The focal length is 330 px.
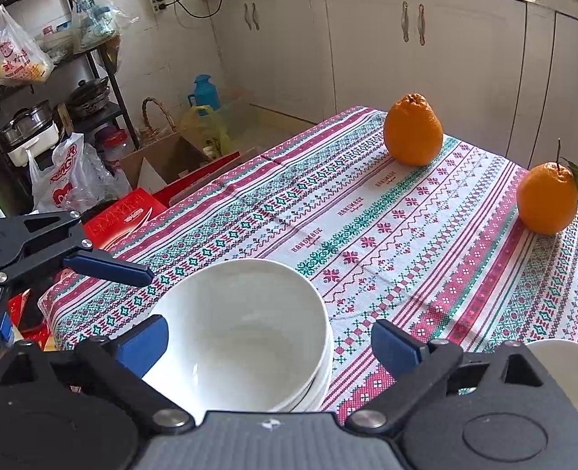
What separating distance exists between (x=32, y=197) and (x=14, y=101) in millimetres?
534

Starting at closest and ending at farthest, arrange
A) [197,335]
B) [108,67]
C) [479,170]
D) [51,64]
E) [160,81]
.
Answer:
[197,335] → [479,170] → [51,64] → [108,67] → [160,81]

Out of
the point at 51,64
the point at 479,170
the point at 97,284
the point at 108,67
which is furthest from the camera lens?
the point at 108,67

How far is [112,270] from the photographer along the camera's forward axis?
0.610ft

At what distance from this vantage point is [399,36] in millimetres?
955

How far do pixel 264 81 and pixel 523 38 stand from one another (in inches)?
50.59

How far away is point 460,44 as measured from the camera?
81.2 cm

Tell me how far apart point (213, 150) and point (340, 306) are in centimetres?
119.5

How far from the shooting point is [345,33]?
1.104 meters

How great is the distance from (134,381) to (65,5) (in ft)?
5.879

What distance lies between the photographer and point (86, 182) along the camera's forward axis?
1.063 m

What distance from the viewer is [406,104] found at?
37.7 cm

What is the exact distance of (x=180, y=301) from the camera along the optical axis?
7.54 inches

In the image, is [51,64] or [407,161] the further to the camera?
[51,64]

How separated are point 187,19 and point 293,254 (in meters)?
1.751

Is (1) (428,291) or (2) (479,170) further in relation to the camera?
(2) (479,170)

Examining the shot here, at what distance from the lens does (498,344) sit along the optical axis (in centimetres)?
23.1

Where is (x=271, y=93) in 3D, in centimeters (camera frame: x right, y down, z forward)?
(-8.3, -73.7, 163.8)

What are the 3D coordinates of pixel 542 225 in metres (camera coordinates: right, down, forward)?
(0.285, -0.012, 0.297)

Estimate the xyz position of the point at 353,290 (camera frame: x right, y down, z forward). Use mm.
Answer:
(58, 50, 297)

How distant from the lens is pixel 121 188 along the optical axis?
1.126m

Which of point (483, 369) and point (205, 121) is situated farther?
point (205, 121)

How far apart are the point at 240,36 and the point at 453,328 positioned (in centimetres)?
173.8
